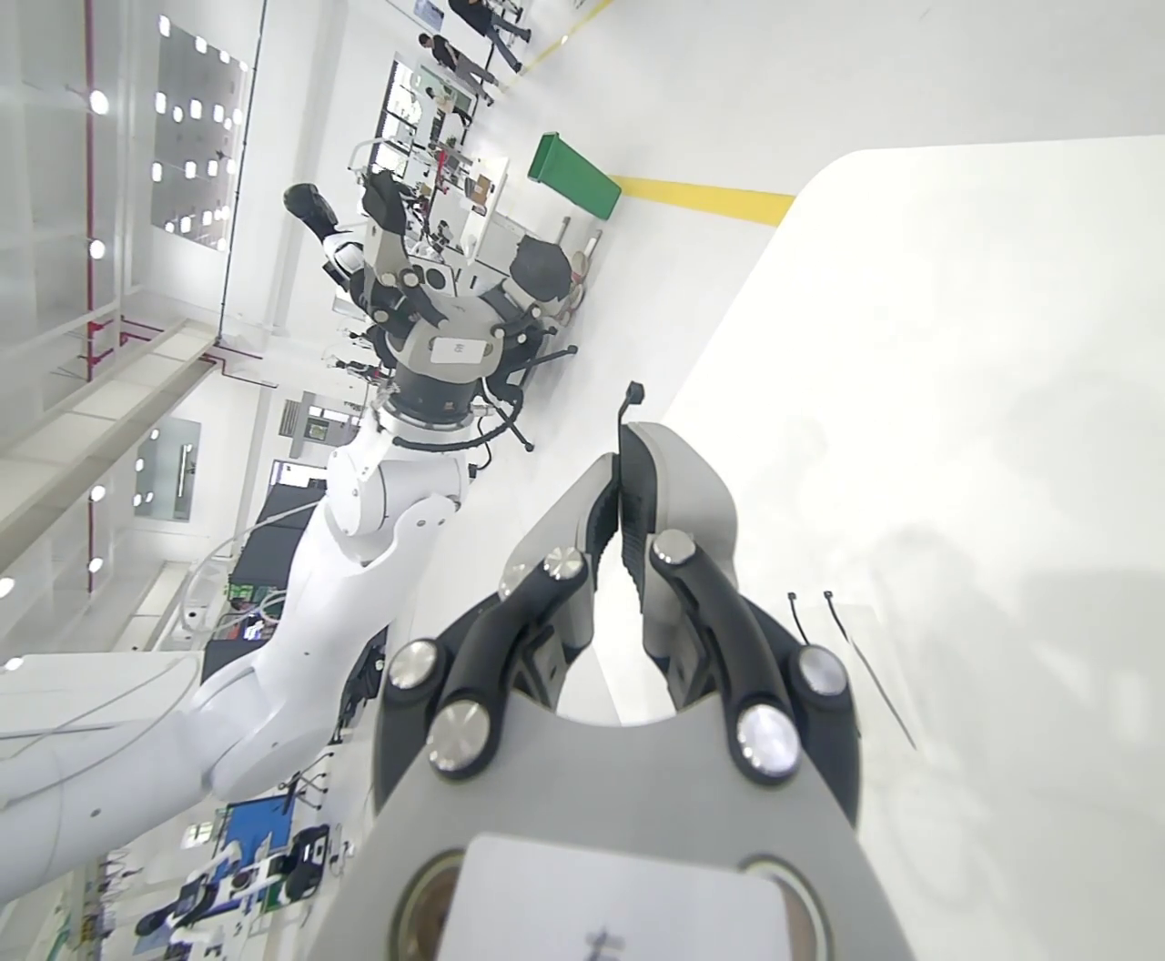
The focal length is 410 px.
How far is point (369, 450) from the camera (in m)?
0.31
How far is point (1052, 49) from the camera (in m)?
0.86
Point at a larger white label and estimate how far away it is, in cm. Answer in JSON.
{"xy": [619, 921], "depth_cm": 4.2}
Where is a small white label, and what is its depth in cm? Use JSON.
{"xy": [459, 348], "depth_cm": 28.8}
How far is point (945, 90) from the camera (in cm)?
103.4
